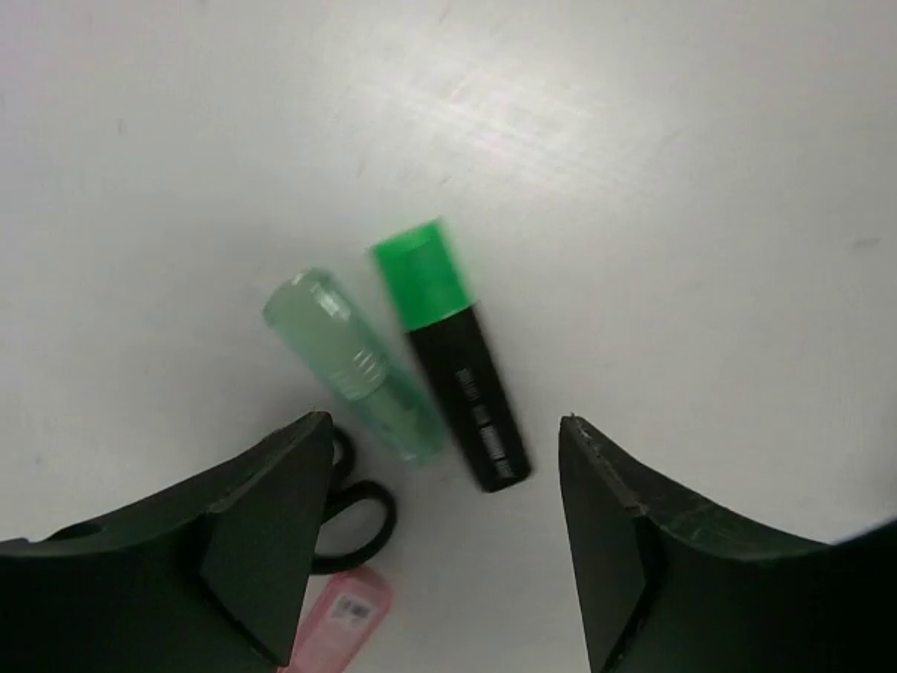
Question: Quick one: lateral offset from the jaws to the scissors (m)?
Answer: Left 0.043 metres.

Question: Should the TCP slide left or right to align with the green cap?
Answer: Left.

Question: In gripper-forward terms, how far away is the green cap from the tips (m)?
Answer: 0.071 metres.

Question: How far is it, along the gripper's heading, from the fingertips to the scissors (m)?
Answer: 0.023 metres.

